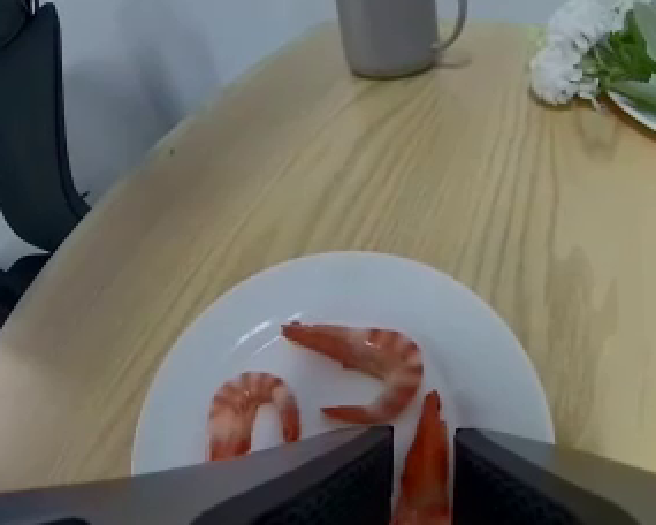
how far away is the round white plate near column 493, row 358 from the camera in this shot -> Roughly 11.1 cm.
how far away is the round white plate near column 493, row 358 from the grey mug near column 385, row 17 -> Roughly 25.9 cm.
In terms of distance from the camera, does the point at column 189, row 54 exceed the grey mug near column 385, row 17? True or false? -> True.
